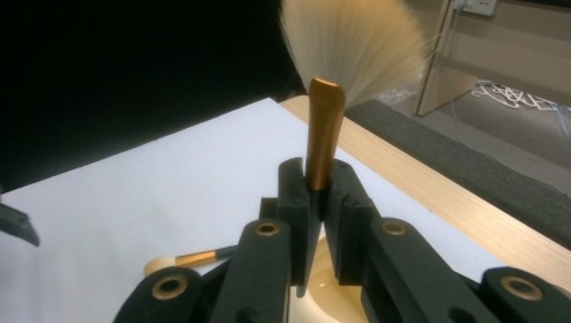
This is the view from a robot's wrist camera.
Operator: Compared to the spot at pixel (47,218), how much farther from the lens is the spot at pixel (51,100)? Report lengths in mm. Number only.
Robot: 269
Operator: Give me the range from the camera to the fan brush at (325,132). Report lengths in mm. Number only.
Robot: 85
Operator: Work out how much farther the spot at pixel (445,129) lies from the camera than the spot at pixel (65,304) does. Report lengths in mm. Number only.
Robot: 1317
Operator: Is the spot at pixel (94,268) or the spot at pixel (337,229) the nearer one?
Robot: spot at pixel (337,229)
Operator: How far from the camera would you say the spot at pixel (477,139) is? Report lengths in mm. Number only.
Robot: 1554
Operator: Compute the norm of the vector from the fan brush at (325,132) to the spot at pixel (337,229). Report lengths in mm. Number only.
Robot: 28
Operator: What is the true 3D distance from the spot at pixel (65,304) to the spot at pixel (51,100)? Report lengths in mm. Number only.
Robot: 552
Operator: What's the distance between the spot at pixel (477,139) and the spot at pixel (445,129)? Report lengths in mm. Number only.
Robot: 164
